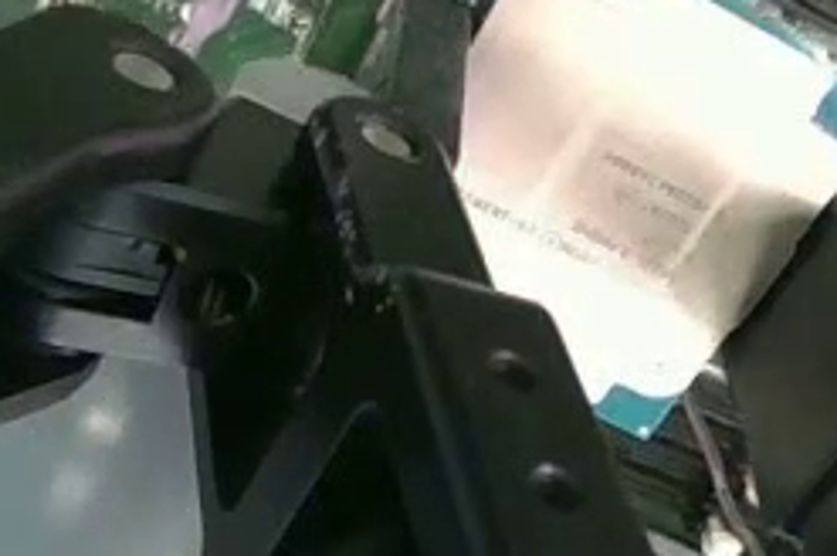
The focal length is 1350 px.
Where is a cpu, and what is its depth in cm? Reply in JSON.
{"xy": [648, 191], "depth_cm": 14.6}
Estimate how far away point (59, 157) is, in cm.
9.0
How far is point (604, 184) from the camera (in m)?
0.14
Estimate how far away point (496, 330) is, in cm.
8.9
